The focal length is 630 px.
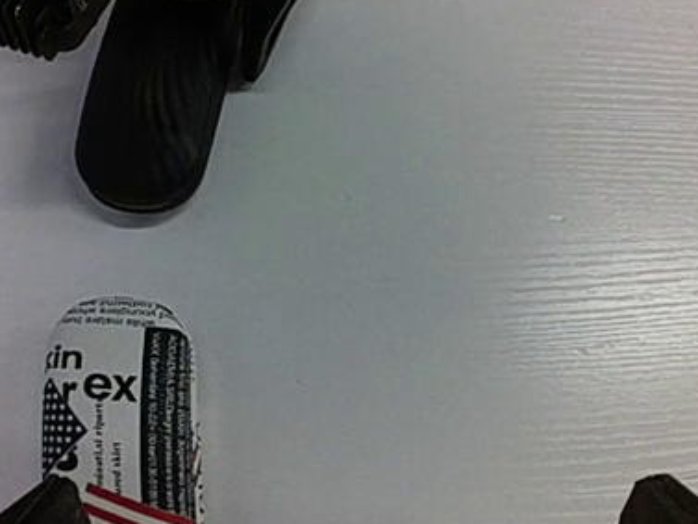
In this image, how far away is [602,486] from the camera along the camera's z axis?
0.231 meters

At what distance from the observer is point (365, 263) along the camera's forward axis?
264 mm

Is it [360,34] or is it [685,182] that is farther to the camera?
[360,34]

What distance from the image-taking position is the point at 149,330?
23.6cm

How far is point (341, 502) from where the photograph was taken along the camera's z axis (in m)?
0.242

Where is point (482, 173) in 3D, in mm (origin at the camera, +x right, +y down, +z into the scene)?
(58, -38, 267)

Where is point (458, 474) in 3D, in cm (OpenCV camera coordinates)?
(4.3, 8.5, 23.9)

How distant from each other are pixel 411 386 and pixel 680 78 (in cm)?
19.2

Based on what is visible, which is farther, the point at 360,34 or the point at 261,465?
the point at 360,34

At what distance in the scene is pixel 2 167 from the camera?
0.297m

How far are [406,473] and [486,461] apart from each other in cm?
3.2

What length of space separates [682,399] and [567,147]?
0.120 m

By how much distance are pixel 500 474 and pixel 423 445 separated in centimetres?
3.3

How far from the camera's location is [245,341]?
26.2 centimetres

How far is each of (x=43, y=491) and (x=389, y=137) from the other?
21.8 centimetres

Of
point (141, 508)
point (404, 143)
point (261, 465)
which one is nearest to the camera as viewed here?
point (141, 508)

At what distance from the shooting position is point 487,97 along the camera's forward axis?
10.82 inches

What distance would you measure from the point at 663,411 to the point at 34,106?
339 mm

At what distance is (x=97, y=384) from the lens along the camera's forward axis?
0.225 meters

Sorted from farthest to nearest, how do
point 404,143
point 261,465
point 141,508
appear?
point 404,143, point 261,465, point 141,508

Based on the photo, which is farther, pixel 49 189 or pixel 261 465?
pixel 49 189

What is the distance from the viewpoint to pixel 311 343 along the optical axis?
259 millimetres

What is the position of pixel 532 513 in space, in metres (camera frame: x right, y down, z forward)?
(0.072, 0.101, 0.232)
